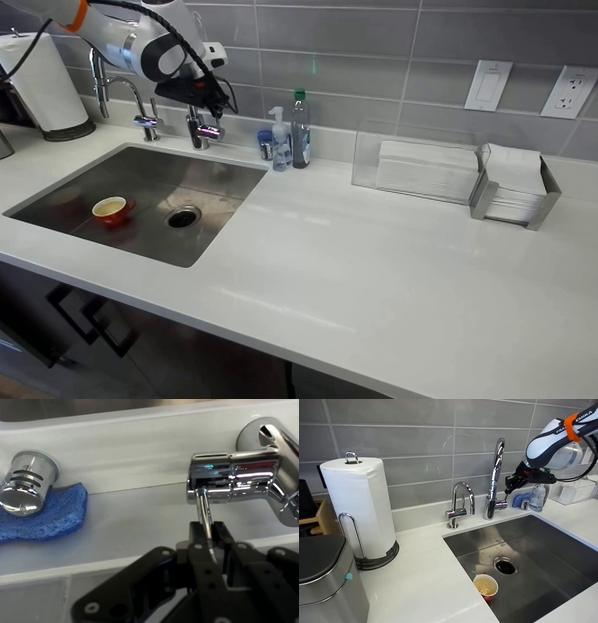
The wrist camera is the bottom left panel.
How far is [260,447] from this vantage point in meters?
0.225

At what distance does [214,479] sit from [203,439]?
2.83 inches

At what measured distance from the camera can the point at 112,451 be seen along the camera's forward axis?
0.253 m

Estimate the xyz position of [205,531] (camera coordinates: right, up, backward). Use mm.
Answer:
(40, -15, -160)

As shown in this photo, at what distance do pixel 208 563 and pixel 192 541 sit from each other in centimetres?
3.9

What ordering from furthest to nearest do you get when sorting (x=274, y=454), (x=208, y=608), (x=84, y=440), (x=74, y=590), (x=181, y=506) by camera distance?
(x=181, y=506) > (x=84, y=440) > (x=74, y=590) > (x=274, y=454) > (x=208, y=608)

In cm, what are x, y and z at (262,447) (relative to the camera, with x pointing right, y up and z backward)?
(11.0, 6.2, -21.6)

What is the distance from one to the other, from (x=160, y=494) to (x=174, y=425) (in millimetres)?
83

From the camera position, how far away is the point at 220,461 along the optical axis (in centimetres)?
20.0

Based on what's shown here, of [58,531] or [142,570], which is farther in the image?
[58,531]

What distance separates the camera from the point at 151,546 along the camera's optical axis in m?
0.231

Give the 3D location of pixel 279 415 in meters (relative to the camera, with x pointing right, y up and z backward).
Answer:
(0.139, 0.103, -0.236)

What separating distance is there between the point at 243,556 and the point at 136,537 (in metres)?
0.142

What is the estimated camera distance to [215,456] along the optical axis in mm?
205

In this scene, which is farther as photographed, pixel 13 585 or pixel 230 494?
pixel 13 585

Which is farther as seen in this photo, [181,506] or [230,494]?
[181,506]

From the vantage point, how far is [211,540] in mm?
155

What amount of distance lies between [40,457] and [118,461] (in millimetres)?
79

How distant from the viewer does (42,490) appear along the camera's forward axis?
0.737 feet

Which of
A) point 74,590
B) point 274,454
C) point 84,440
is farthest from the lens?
point 84,440

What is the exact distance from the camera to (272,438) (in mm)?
217

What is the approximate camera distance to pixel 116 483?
0.284 metres

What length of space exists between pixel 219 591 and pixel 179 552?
0.047m
